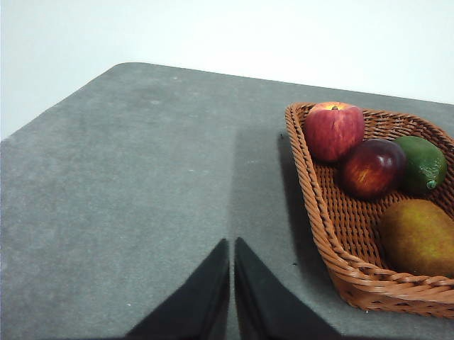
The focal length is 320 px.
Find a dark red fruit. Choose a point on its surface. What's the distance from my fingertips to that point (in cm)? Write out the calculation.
Where the fingertips would meet: at (234, 247), depth ≈ 12.3 cm
Dark red fruit: at (372, 168), depth ≈ 31.5 cm
Ahead = object depth - fingertip depth = 31.5 - 12.3 = 19.2 cm
Right of the fingertips ≈ 13.6 cm
Down from the fingertips ≈ -3.2 cm
Distance = sqrt(ahead^2 + right^2 + down^2) = sqrt(19.2^2 + 13.6^2 + (-3.2)^2) = 23.7 cm
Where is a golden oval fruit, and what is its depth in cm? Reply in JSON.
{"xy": [418, 237], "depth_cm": 24.3}
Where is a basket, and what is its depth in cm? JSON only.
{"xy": [333, 248], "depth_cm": 20.6}
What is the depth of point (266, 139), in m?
0.463
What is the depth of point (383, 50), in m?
0.662
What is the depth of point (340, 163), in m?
0.369
